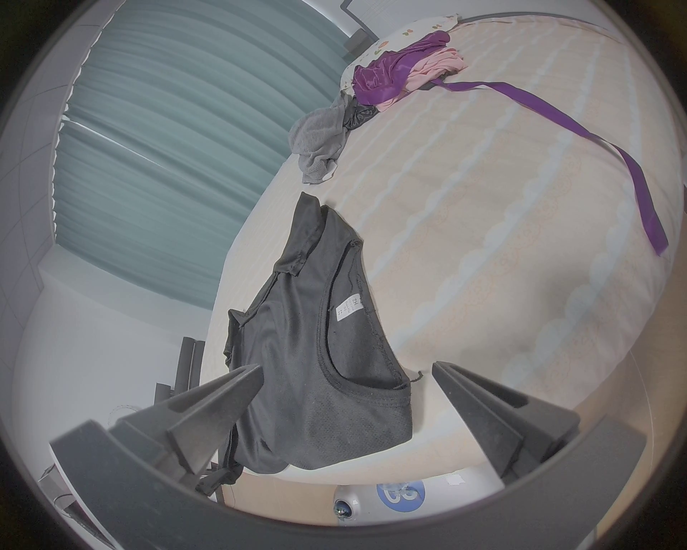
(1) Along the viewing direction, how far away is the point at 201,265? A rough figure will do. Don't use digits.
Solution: one thousand seven hundred eighty-three millimetres
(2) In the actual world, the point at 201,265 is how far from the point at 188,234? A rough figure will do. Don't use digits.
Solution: four hundred twenty-six millimetres
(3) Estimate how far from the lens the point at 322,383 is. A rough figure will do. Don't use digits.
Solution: one hundred sixty-five millimetres
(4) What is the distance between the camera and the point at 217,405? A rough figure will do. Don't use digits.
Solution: fifty-three millimetres
